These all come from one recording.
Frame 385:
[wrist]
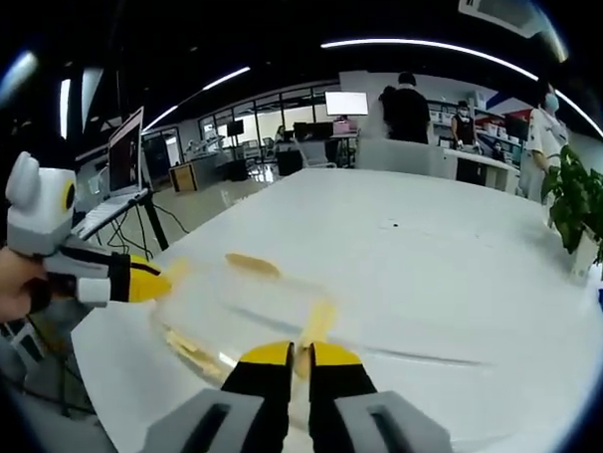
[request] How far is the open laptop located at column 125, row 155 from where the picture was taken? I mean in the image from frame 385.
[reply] about 17.1 in
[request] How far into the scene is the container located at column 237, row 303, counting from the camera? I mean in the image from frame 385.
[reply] about 10.1 in
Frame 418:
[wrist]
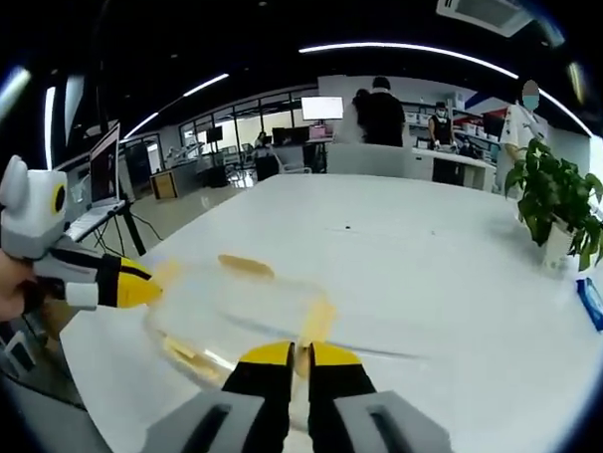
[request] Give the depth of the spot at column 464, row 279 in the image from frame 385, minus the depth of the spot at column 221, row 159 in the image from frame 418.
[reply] -175.4 in
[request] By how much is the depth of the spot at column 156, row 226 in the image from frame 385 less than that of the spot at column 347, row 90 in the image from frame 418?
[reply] 130.6 in
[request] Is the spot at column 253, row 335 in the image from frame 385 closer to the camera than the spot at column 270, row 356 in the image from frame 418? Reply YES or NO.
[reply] NO
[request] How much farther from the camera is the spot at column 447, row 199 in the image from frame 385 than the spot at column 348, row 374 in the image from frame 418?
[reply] 19.8 in
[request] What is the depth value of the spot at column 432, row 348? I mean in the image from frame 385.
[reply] about 6.7 in
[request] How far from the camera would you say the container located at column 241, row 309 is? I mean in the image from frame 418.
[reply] about 8.9 in
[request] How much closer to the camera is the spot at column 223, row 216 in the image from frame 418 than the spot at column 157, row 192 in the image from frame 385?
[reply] 152.4 in
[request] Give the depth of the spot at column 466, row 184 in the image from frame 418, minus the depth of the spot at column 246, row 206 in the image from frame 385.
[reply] 69.8 in
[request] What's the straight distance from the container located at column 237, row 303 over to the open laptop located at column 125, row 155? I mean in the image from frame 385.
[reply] about 22.4 in
